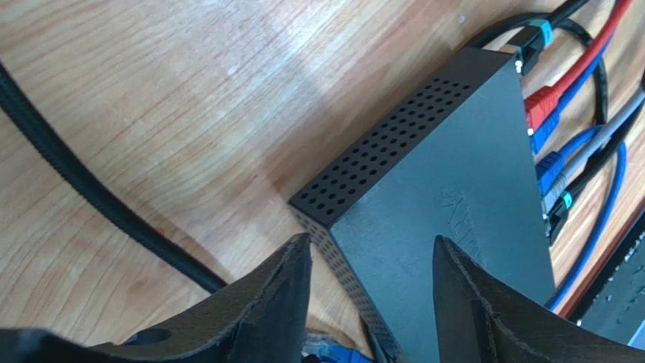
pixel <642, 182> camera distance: 34.9 centimetres.
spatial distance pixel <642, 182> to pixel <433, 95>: 27.1 centimetres.
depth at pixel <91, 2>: 13.0 centimetres.
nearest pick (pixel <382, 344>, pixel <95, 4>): Pixel <95, 4>.
